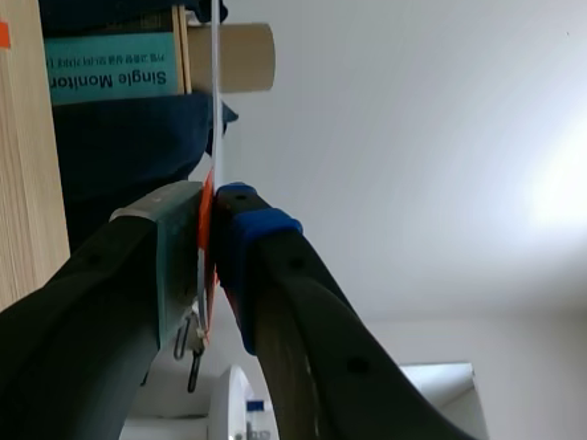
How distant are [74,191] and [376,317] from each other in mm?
2183

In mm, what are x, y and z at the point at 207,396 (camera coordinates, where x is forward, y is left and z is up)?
(2467, 408, -832)

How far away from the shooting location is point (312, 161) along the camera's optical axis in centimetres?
149.4

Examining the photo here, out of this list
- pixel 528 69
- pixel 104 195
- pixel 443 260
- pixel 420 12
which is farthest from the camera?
pixel 443 260

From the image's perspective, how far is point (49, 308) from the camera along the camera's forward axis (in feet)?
0.237

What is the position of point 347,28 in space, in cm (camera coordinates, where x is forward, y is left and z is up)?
(111.9, -11.8, 41.9)

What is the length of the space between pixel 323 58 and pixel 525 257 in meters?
1.318

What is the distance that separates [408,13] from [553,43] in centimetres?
35.0

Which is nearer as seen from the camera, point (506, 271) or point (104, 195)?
point (104, 195)

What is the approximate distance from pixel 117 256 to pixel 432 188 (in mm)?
1615

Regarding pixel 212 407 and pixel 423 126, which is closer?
pixel 423 126

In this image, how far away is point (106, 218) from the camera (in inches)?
22.70

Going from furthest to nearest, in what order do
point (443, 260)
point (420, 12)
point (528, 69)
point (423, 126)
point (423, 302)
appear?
point (423, 302), point (443, 260), point (423, 126), point (528, 69), point (420, 12)

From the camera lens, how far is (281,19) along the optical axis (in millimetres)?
1089

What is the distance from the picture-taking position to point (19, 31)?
15.46 inches

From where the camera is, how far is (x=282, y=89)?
1.253 m

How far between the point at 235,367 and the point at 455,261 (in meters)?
1.025

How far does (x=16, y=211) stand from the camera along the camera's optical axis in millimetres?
382

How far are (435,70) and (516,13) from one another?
0.675 feet

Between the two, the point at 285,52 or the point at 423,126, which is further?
the point at 423,126

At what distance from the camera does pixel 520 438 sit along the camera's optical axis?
240.5cm

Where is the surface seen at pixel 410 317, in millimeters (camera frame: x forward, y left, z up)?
(2576, -560, -468)

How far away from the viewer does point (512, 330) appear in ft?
8.527
